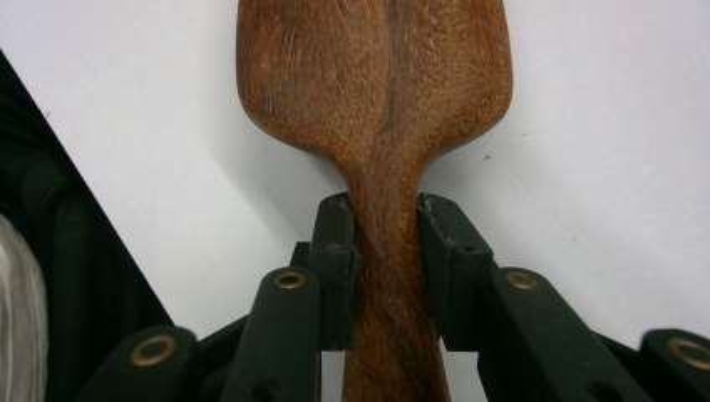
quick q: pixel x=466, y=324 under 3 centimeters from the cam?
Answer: nope
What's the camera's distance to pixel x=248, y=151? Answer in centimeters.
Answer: About 13.2 centimeters from the camera.
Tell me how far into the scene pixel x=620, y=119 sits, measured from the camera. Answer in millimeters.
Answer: I'd say 134 millimeters.
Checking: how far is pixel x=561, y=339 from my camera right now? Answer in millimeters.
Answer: Somewhere near 52 millimeters.
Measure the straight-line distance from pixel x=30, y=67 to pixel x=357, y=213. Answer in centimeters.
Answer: Approximately 15.2 centimeters.
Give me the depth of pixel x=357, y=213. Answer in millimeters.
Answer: Roughly 81 millimeters.
